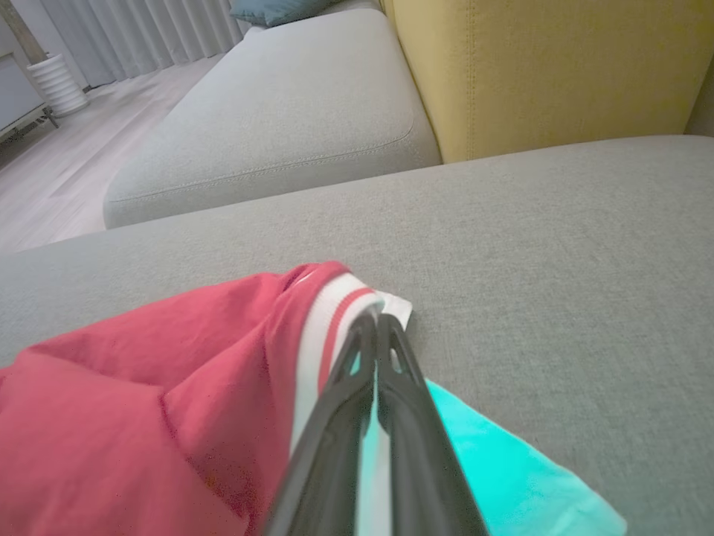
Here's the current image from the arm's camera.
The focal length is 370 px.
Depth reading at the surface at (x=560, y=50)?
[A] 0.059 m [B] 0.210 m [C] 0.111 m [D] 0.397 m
D
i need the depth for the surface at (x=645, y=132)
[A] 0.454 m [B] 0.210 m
A
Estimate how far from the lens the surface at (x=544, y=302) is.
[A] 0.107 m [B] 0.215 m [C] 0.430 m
B
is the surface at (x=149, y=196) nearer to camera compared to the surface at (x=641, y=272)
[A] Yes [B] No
B
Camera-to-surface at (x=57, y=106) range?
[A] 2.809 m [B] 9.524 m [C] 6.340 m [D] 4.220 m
A
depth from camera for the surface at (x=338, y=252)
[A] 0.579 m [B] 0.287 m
B
